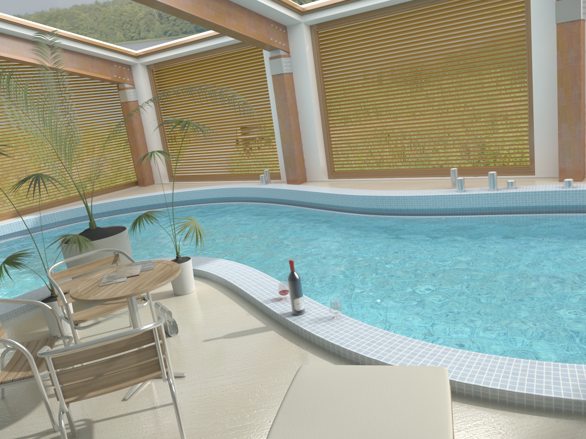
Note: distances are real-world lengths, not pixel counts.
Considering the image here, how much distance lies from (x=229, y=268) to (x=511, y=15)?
6075 millimetres

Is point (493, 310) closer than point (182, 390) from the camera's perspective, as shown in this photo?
No

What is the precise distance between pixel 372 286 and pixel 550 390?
104 inches

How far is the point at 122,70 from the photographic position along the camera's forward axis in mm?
12597

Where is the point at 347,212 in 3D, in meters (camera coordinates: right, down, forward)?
(0.90, -0.11, 8.40)

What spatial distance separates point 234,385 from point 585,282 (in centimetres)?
335

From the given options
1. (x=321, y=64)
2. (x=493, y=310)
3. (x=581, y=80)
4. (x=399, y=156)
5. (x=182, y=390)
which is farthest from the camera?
(x=399, y=156)

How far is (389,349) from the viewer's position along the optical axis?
10.6 ft

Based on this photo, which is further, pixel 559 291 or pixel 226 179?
pixel 226 179

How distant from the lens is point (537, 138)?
7683mm

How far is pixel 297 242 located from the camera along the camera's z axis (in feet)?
23.4

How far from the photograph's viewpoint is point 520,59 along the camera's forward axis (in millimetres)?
7947

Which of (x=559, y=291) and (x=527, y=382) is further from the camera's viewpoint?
(x=559, y=291)

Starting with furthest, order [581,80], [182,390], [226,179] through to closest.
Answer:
1. [226,179]
2. [581,80]
3. [182,390]

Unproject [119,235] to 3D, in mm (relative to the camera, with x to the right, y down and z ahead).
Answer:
(-1722, 162, 5031)

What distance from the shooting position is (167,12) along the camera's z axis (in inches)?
309

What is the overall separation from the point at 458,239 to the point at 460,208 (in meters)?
1.18

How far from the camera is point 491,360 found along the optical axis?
294 centimetres

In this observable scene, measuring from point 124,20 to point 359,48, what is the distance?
10.9 meters

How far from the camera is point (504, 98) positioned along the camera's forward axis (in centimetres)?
826

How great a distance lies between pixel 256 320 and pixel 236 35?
628cm

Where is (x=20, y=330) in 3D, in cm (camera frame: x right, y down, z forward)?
(-248, 101, 463)

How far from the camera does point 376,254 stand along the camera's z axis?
616cm
